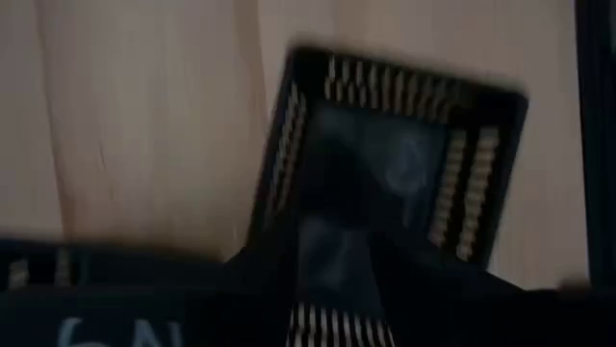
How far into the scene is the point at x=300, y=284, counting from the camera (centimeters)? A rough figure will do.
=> About 18 centimeters.
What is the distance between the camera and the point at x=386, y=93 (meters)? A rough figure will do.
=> It's about 0.16 meters away.
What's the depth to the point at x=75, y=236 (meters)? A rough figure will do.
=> About 0.18 meters from the camera.
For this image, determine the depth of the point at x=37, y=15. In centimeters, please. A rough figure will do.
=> The camera is 17 centimeters from the point at x=37, y=15.
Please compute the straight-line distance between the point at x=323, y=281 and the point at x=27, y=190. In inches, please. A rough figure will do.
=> Straight line: 7 inches.
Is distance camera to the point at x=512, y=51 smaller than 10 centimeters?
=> no
